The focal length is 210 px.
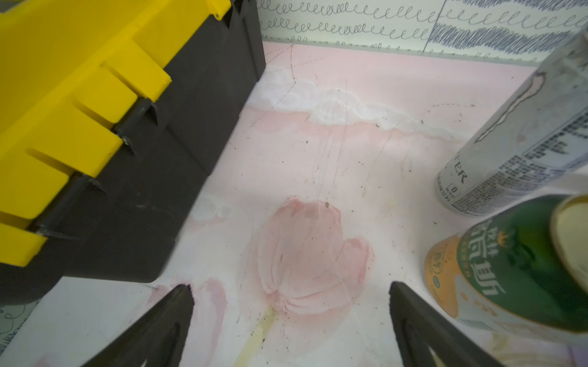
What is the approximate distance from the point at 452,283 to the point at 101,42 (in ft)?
0.874

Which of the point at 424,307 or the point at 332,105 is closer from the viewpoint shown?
the point at 424,307

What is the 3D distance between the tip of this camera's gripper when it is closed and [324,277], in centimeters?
11.0

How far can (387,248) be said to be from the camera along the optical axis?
20.1cm

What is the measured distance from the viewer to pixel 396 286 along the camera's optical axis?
0.305 feet

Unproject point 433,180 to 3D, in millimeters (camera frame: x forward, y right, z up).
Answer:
(230, 160, -2)

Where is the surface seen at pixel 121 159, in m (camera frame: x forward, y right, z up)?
(0.130, -0.106, 0.011)

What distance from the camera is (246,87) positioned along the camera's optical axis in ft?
0.988

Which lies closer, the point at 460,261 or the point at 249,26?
the point at 460,261

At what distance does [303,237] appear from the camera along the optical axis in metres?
0.213

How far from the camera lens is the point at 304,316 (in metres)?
0.181

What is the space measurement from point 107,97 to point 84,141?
1.04 inches

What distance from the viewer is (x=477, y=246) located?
0.409 feet

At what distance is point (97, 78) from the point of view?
110 millimetres

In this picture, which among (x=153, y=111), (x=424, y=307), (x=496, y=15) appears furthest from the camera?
(x=496, y=15)

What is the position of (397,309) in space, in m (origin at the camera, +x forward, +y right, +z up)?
(0.091, 0.047, -0.054)

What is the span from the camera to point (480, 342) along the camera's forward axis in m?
0.162

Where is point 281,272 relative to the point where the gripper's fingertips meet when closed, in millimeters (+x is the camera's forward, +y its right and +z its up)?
(104, -9, -34)

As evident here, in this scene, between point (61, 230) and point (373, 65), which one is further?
point (373, 65)

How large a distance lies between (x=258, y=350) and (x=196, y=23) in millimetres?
257

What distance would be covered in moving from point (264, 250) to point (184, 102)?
0.494ft

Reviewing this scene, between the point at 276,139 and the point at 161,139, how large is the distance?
142mm

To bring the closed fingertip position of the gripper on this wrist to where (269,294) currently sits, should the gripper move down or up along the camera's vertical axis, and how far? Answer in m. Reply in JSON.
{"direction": "down", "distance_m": 0.050}

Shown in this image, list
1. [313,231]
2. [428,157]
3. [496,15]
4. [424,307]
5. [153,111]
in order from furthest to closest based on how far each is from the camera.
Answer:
[496,15]
[428,157]
[313,231]
[153,111]
[424,307]

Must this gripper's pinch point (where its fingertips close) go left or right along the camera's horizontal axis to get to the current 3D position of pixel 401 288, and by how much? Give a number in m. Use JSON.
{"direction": "right", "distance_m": 0.047}

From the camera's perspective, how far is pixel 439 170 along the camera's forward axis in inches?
9.29

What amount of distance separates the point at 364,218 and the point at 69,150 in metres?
0.226
